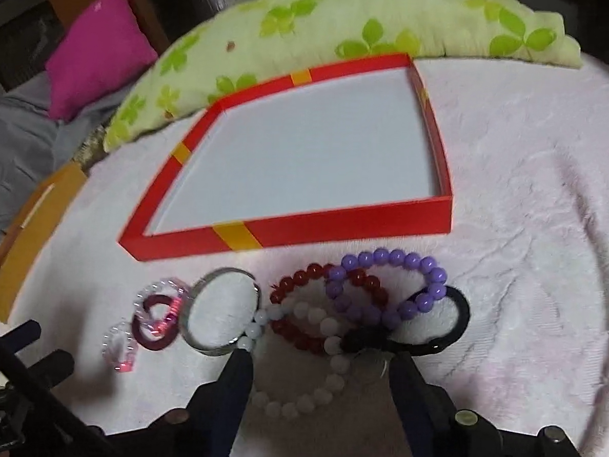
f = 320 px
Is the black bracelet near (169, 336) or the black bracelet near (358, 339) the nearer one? the black bracelet near (358, 339)
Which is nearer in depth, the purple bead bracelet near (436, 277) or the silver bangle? the purple bead bracelet
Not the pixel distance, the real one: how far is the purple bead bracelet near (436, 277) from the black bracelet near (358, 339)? 5.1 cm
